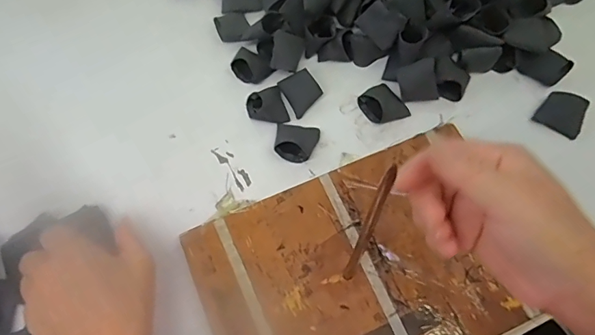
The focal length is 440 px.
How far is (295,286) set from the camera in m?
0.365

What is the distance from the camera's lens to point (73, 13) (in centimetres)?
49.6

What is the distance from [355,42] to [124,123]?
0.801 feet

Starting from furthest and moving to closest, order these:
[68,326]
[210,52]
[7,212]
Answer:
[210,52]
[7,212]
[68,326]

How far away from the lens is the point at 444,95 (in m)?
0.437

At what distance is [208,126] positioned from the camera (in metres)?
0.430

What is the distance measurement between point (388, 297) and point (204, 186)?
0.189 m

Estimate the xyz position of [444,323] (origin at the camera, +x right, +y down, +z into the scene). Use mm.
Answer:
(117, 124, 356)

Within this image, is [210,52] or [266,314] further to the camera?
[210,52]

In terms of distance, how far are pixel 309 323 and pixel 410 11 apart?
300 millimetres

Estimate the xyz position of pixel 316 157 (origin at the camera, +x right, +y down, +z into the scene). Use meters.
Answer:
(0.018, -0.009, 0.419)

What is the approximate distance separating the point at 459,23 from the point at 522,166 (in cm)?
21.5

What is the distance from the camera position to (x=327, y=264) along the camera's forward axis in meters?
0.372

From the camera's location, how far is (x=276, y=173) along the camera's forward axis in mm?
415

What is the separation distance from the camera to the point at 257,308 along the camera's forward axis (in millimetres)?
359

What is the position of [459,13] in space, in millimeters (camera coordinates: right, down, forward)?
(154, -147, 419)

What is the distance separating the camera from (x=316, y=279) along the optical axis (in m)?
0.368

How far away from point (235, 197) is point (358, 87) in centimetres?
16.5

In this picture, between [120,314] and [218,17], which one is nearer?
[120,314]

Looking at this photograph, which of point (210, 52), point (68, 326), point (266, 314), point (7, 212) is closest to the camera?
point (68, 326)

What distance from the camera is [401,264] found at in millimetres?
372

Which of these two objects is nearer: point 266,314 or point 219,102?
point 266,314
